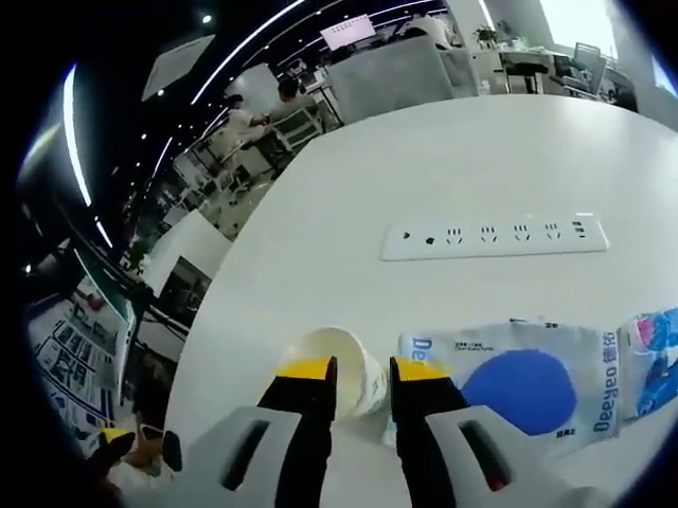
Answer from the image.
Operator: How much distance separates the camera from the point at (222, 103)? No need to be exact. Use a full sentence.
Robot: The estimated depth of the point at (222, 103) from the camera is 3.46 m.
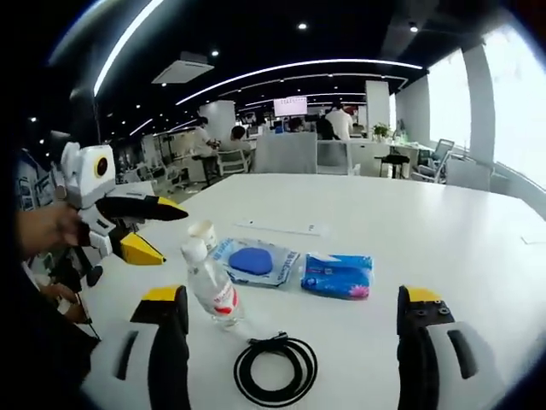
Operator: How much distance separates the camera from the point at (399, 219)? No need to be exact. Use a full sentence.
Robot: The estimated depth of the point at (399, 219) from the camera is 0.53 m.
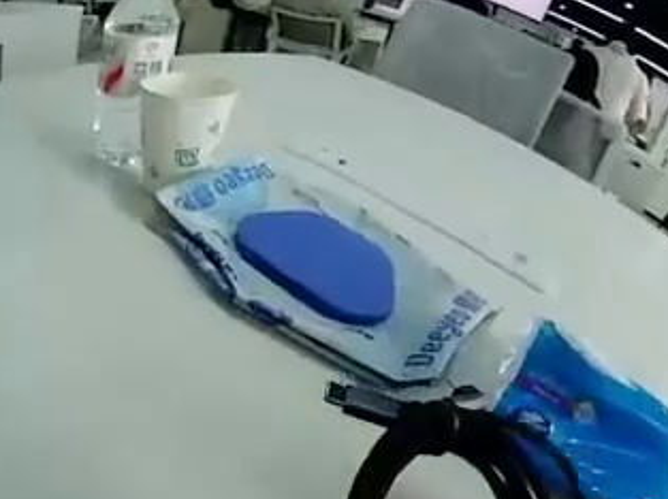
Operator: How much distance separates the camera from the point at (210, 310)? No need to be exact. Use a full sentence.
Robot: The estimated depth of the point at (210, 310) from the camera is 0.24 m.
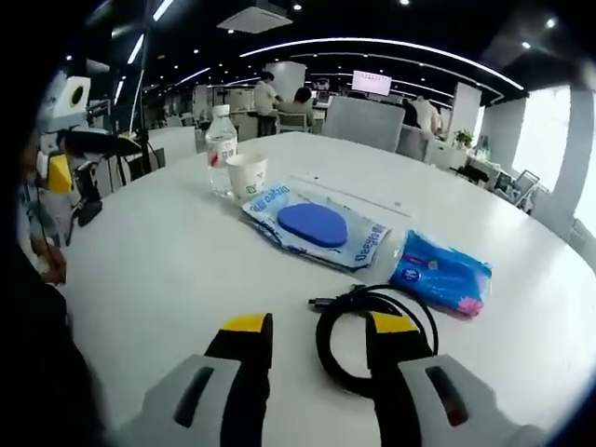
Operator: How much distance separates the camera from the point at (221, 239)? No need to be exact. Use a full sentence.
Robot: The estimated depth of the point at (221, 239) from the camera is 0.26 m.
